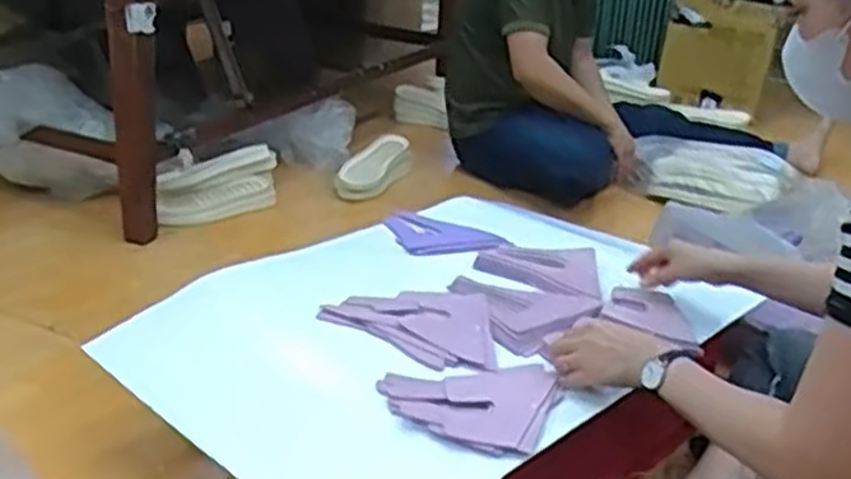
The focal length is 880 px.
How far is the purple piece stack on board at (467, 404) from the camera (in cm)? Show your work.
Edges: (388, 406), (560, 396)
Physical span ≈ 18.4 cm
Apparent span = √((560 − 388)² + (406 − 396)²) = 172 px
Depth = focal length × physical span / apparent span = 880 × 18.4 / 172 = 94.1 cm
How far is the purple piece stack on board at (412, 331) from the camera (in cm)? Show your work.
Edges: (316, 316), (488, 316)
Physical span ≈ 21.2 cm
Apparent span = 488 − 316 = 172 px
Depth = focal length × physical span / apparent span = 880 × 21.2 / 172 = 108.5 cm
